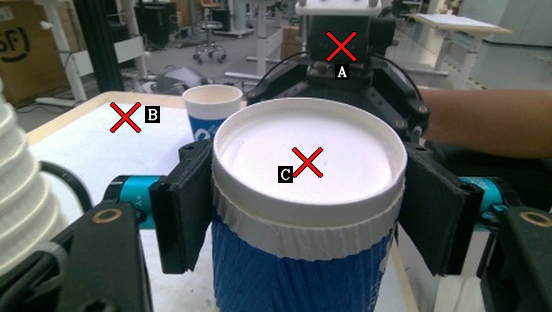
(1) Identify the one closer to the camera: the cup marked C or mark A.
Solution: The cup marked C is nearer the lens.
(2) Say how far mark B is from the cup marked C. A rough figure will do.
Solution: Best guess: 522 millimeters.
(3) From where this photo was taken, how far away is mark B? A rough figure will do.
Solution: 519 millimeters from the camera.
